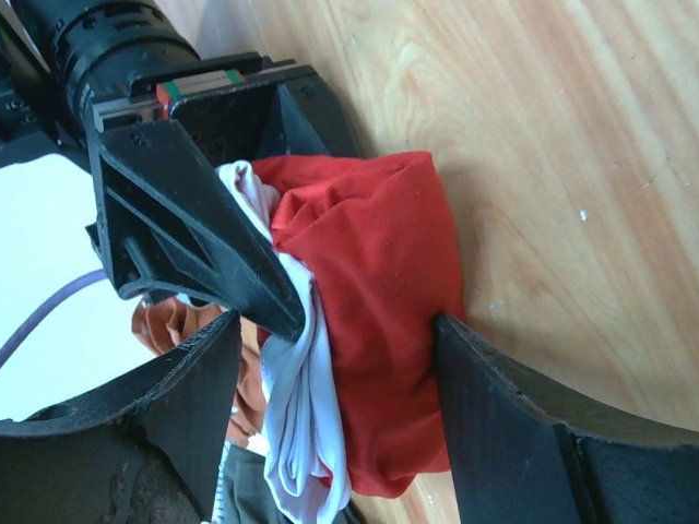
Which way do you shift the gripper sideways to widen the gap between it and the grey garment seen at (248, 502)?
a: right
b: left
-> a
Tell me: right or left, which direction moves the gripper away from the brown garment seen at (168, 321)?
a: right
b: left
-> a
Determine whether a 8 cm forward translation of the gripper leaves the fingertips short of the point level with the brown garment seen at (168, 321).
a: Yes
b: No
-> a
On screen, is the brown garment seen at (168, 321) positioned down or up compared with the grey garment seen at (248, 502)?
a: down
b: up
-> b
